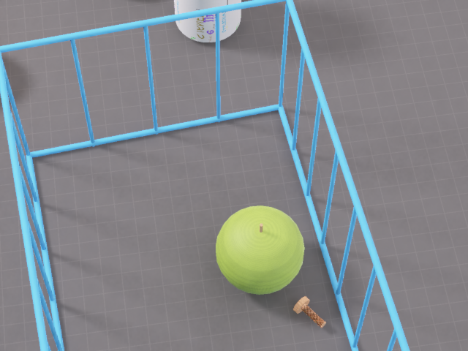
3D dist the bolt at 308,311 to the point at 91,135 ... 23.9 cm.
depth reading for the bolt at 308,311 ... 86.7 cm.
range to the point at 143,311 ... 87.5 cm.
Euclidean distance the point at 35,194 to the point at 82,276 ... 8.0 cm.
est. distance the point at 178,124 to the point at 26,338 ... 22.6 cm.
viewer distance to the point at 26,338 ... 86.4 cm.
the point at 213,11 / the point at 143,311 distance ... 24.2 cm.
